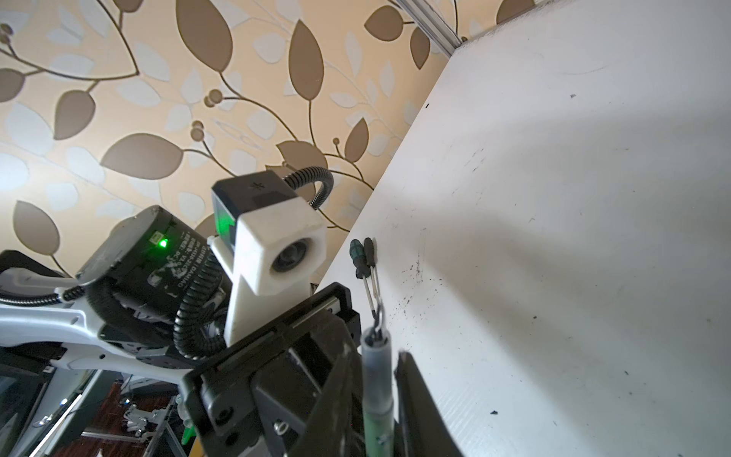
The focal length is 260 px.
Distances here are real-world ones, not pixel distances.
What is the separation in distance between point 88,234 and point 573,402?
888mm

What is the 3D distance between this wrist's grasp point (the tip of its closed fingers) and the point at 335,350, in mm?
47

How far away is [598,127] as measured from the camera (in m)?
0.243

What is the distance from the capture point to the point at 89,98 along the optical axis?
1.689 ft

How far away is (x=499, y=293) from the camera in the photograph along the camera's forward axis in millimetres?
251

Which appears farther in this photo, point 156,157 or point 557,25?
point 156,157

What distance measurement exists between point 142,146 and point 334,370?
2.362 ft

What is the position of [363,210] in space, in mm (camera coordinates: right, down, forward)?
(-27, -28, 656)

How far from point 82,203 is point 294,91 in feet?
1.702

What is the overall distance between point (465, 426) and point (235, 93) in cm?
69.3

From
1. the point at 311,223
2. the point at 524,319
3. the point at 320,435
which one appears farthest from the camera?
the point at 524,319

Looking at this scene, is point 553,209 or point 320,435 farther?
point 553,209

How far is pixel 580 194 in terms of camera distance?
0.230 m

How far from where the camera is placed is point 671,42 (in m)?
0.223

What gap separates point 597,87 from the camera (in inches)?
10.36

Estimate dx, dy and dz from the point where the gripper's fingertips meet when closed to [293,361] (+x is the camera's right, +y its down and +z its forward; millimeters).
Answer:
(-39, 15, 33)

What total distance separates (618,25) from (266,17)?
24.26 inches

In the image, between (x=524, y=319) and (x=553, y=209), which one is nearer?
(x=524, y=319)

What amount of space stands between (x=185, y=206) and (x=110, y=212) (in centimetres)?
14.8

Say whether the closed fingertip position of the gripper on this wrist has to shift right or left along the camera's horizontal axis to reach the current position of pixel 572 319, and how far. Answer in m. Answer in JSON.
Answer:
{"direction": "right", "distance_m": 0.151}

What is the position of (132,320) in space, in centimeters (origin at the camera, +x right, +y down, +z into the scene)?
(-15.7, 6.0, 16.6)

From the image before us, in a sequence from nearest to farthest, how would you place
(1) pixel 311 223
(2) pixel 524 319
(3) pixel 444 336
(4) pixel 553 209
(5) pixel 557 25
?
(1) pixel 311 223 < (2) pixel 524 319 < (4) pixel 553 209 < (3) pixel 444 336 < (5) pixel 557 25

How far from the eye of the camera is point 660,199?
182 mm

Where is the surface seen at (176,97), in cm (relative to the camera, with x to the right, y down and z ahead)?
(-43.0, -25.2, 55.4)

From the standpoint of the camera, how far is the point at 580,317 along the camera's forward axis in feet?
0.626

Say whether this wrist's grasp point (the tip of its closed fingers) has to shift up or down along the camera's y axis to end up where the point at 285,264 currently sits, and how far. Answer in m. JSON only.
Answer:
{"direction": "up", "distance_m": 0.033}

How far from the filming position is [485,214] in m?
0.312
